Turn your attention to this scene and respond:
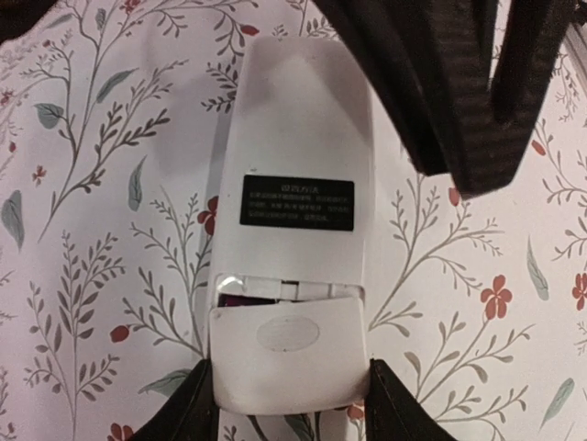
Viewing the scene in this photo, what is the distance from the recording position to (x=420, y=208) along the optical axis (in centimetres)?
12.1

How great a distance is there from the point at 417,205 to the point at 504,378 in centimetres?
8.8

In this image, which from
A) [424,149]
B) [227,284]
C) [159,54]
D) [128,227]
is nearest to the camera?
[424,149]

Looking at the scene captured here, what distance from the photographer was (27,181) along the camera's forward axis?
0.124 metres

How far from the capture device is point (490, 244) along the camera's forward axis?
11.7 cm

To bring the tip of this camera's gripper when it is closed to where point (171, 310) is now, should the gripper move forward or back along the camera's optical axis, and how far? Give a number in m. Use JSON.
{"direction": "forward", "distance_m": 0.017}

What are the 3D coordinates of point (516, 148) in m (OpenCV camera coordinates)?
(0.047, -0.014, 0.052)

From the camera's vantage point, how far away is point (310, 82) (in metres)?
0.113

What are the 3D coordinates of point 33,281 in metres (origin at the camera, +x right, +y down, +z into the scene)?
(-0.121, 0.031, 0.111)

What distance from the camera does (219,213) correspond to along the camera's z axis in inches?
3.99

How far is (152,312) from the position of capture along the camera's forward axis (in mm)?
109

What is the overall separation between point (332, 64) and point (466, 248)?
94 mm

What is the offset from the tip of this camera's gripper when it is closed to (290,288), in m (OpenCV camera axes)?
(-0.001, -0.030, 0.003)

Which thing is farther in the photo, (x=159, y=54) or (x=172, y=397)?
(x=159, y=54)

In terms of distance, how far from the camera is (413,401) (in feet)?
0.218

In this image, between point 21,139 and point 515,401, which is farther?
point 21,139

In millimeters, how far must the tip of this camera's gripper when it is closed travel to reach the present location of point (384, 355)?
37

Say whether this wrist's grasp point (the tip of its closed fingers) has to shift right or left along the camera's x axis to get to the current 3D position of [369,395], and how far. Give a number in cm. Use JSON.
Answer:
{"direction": "right", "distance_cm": 2.4}

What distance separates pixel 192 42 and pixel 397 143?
0.384 ft

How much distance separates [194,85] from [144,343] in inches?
4.55

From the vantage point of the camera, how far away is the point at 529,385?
0.100 m

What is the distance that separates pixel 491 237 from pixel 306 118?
0.094 metres

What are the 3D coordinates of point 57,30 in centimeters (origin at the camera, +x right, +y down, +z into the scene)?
(-16.8, -13.3, 15.4)

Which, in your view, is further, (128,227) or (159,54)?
(159,54)

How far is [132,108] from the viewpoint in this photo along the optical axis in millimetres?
133

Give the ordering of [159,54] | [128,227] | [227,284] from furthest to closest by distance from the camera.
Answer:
1. [159,54]
2. [128,227]
3. [227,284]

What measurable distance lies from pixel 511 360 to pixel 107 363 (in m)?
0.171
